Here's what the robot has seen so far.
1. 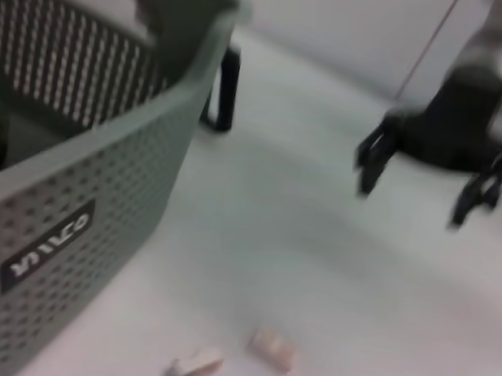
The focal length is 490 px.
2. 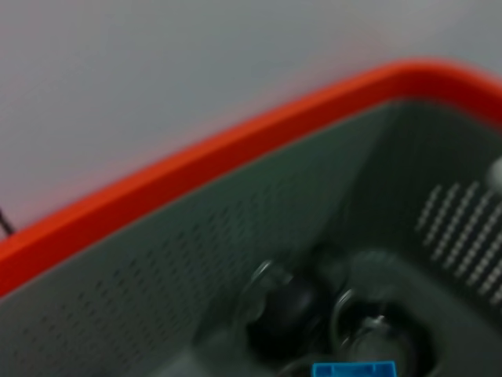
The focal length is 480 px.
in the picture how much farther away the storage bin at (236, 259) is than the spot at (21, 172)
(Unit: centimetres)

The storage bin at (236, 259) is 11.5 cm farther back.

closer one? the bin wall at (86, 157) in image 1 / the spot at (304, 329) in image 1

Pretty sure it's the bin wall at (86, 157) in image 1.

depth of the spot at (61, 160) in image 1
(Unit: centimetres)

The depth is 18.6 cm.

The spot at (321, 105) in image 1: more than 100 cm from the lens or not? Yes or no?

no

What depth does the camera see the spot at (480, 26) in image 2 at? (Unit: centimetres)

The camera is 34.8 cm from the spot at (480, 26) in image 2.

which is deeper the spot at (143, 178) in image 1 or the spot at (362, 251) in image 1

I think the spot at (362, 251) in image 1.

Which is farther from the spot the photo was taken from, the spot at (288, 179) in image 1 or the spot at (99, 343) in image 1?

Probably the spot at (288, 179) in image 1.

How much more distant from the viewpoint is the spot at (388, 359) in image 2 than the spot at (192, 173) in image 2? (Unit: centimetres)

About 10.6 cm.

